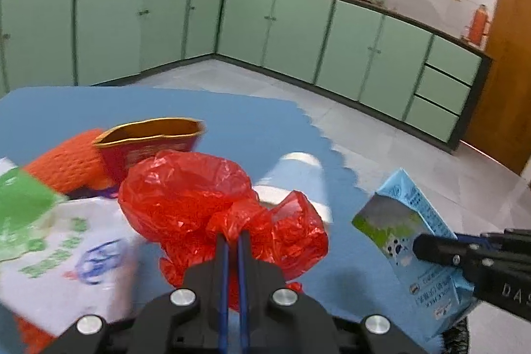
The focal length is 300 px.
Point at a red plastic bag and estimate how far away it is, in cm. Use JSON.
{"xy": [178, 198], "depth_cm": 12.5}
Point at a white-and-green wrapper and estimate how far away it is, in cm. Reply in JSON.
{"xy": [59, 260], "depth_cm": 16.1}
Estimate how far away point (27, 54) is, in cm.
116.8
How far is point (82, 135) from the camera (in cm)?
28.5
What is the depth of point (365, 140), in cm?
168.2
